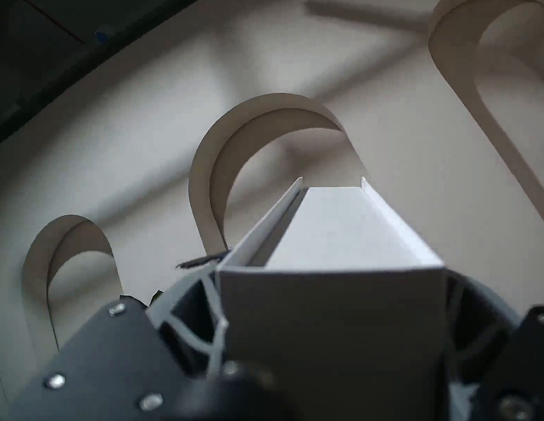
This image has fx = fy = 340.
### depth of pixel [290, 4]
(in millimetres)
Approximately 1637 millimetres.

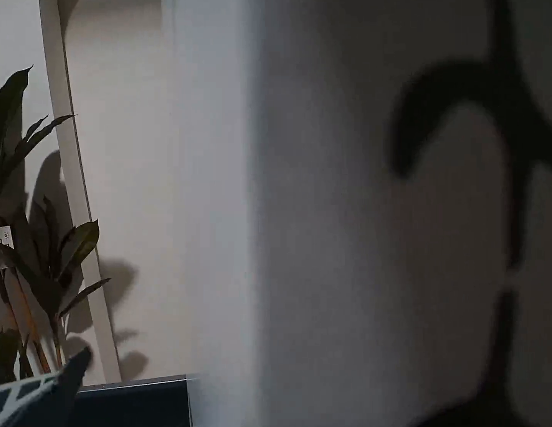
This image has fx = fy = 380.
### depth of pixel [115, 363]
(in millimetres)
Approximately 1322 millimetres.

